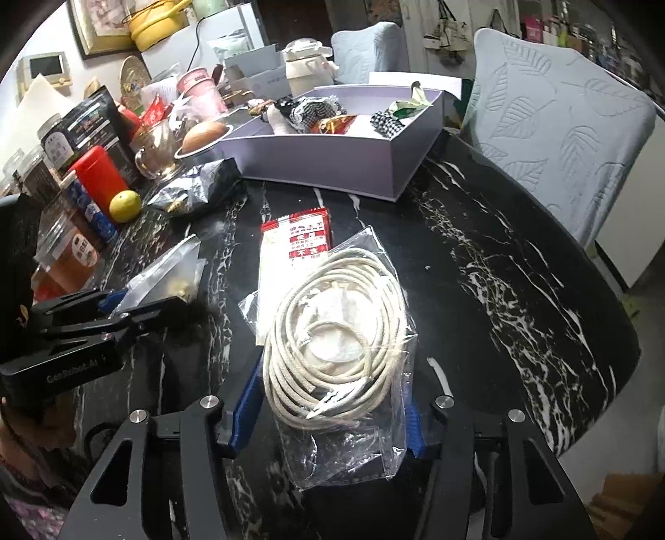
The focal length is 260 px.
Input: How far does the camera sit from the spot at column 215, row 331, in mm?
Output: 168 millimeters
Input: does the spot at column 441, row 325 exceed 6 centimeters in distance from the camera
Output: Yes
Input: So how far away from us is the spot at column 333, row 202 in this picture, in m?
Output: 0.227 meters
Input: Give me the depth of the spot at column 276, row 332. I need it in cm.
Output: 11.2 centimeters
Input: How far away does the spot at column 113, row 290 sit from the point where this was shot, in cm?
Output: 23.3 centimeters
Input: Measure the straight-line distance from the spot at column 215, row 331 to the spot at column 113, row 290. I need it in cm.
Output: 19.6 centimeters
